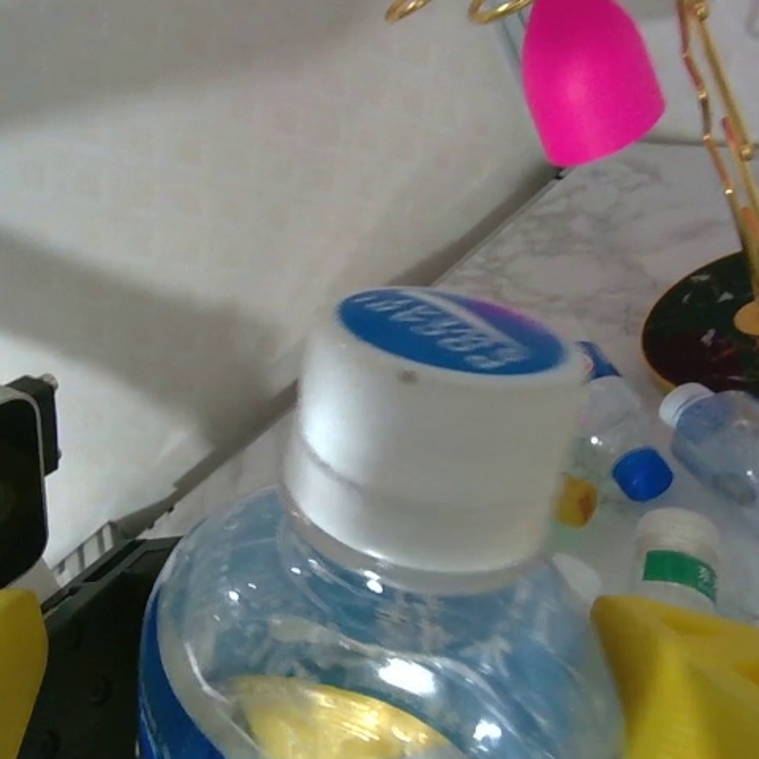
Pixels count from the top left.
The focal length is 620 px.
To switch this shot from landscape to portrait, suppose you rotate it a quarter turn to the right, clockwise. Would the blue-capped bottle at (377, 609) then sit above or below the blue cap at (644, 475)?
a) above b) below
a
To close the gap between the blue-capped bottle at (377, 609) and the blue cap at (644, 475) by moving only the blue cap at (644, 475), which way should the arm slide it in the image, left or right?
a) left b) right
a
